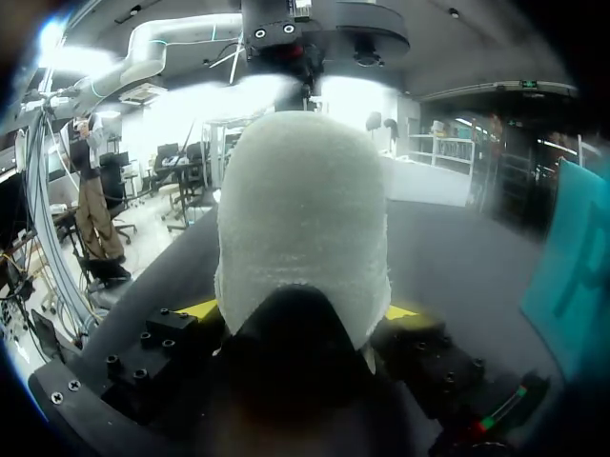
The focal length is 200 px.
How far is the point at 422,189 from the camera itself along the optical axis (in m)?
0.440

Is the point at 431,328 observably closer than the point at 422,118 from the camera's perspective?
Yes

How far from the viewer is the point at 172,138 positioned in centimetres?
363.1

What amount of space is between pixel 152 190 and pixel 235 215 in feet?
17.150

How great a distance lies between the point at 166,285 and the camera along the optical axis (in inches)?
6.01

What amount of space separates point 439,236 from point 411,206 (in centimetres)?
17.0

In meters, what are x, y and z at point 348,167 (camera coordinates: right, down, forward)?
(0.018, -0.022, 0.067)

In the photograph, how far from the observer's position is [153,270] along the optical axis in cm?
17.0

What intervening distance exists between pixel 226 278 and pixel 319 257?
0.038 metres

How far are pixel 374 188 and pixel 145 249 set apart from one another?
7.411ft

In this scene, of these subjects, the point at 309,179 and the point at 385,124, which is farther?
the point at 385,124

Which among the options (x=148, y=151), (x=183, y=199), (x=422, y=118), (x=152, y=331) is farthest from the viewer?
(x=422, y=118)

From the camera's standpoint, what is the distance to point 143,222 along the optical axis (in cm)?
232.4

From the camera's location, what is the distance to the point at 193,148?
2.063 m

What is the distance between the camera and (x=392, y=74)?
11.633 feet

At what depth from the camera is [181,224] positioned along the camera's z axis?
221.4cm

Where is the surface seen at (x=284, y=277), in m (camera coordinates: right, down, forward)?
(-0.005, 0.016, 0.067)

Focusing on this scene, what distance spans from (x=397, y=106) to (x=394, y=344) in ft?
18.367

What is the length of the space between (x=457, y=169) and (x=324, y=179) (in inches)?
159.10

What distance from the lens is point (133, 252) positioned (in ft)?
5.140

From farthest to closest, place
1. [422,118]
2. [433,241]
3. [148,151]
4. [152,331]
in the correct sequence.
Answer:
[422,118], [148,151], [433,241], [152,331]

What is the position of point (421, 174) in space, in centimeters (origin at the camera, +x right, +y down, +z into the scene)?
(30.9, -14.1, 42.4)

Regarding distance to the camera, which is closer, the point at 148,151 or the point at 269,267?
the point at 269,267
